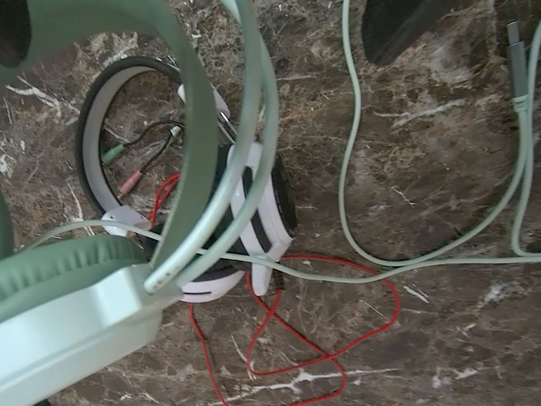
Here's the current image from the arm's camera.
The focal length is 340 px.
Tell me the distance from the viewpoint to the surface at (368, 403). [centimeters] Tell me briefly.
Roughly 41.6 cm from the viewpoint.

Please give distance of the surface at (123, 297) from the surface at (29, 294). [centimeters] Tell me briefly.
I get 3.0 cm.

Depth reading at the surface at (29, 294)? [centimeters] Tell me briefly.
It's 9.7 cm away.

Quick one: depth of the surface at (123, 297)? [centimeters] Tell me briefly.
Depth: 10.9 cm.

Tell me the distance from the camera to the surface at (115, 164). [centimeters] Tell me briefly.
Estimated at 36.1 cm.

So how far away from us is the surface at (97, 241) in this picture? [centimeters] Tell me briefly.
It's about 11.5 cm away.

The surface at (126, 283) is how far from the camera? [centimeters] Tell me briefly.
It's 11.1 cm away.

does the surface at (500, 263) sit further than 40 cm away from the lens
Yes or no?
no

